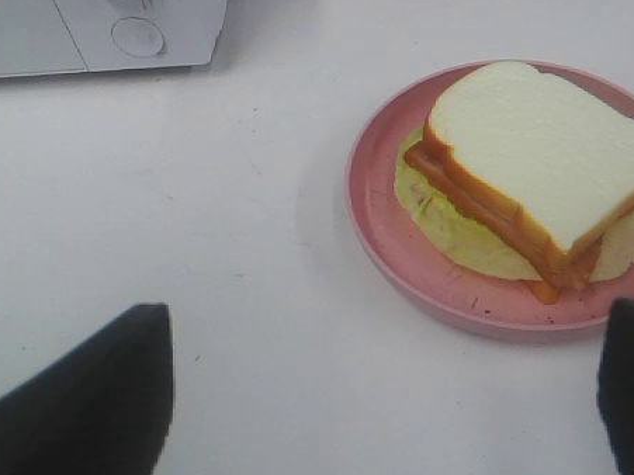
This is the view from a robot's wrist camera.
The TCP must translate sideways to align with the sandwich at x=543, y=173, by 3.6 inches right.
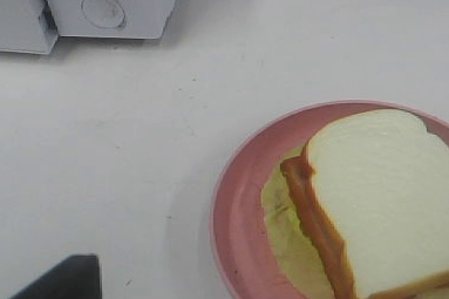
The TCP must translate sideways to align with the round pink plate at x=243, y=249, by 0.9 inches left.
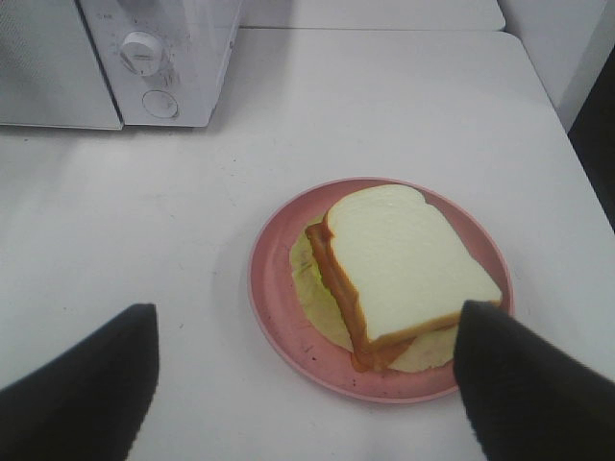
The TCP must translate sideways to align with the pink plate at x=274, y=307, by 0.9 inches left.
